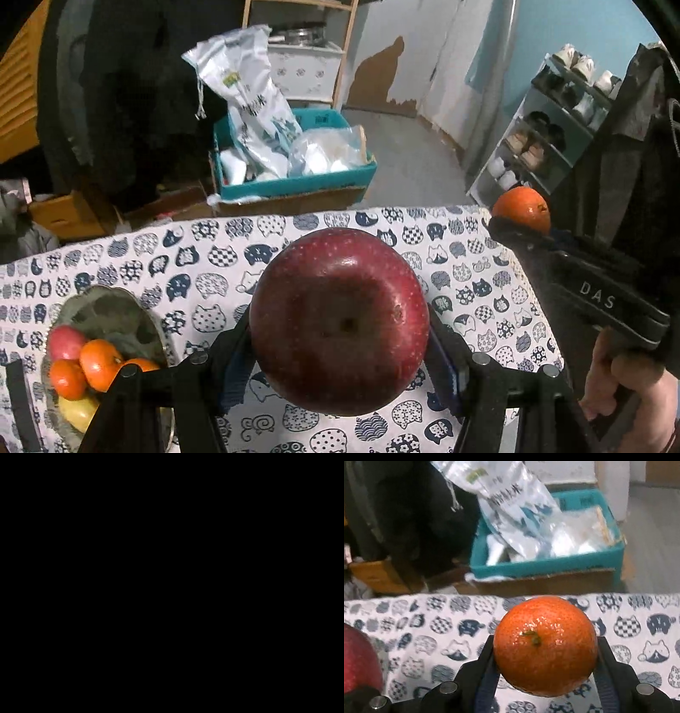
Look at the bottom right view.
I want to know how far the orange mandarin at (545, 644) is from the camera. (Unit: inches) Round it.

3 inches.

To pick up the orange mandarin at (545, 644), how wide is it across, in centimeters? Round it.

4 centimeters.

